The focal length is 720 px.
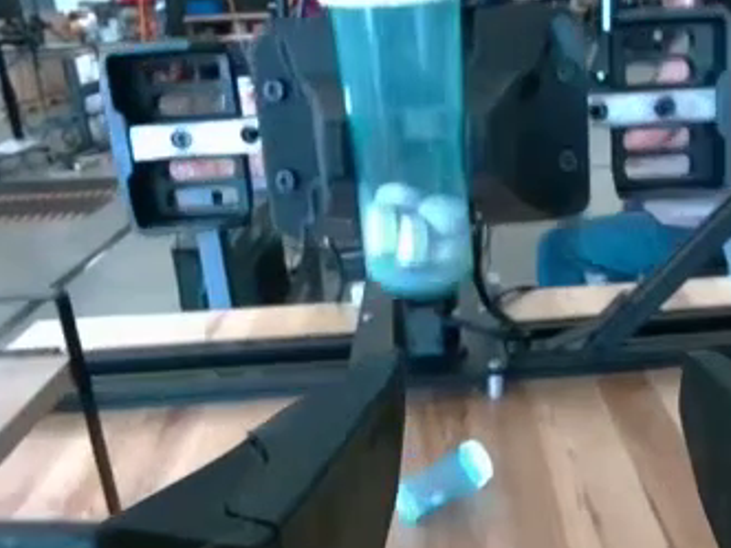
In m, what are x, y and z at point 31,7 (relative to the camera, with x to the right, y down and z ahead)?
(-2.119, -1.728, 4.994)

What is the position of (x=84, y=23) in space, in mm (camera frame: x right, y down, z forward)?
(-1803, -1648, 5003)

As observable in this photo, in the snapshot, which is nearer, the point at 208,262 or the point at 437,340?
the point at 437,340

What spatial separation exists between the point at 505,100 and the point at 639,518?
316 millimetres

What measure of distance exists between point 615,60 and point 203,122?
0.404 feet

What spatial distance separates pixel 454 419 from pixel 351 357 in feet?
0.35

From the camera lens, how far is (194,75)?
0.737 ft

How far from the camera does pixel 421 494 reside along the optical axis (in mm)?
435

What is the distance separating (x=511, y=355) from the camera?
57.1cm

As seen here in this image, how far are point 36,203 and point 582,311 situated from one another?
4562 millimetres

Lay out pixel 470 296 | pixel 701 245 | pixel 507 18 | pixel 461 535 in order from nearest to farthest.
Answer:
pixel 507 18, pixel 461 535, pixel 701 245, pixel 470 296

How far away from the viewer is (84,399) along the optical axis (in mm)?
366

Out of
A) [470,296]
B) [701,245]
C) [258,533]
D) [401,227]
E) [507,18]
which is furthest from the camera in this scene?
[470,296]

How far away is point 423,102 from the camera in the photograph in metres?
0.13

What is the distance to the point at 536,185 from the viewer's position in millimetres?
187

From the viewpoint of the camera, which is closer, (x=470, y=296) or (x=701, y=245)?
(x=701, y=245)

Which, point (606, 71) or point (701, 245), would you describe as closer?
point (606, 71)

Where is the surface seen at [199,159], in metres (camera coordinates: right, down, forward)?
(-0.049, -0.035, 0.226)

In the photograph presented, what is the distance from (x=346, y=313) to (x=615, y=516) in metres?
0.36

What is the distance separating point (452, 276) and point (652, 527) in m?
0.33

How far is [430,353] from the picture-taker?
0.57m

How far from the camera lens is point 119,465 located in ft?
1.75

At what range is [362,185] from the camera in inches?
5.52
